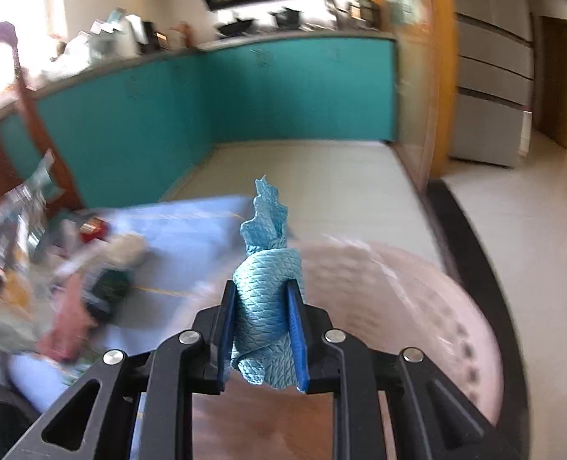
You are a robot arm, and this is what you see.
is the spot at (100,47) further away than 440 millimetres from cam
Yes

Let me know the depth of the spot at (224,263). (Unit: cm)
About 32.6 centimetres from the camera.

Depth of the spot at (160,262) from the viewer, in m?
I'd say 0.339 metres.

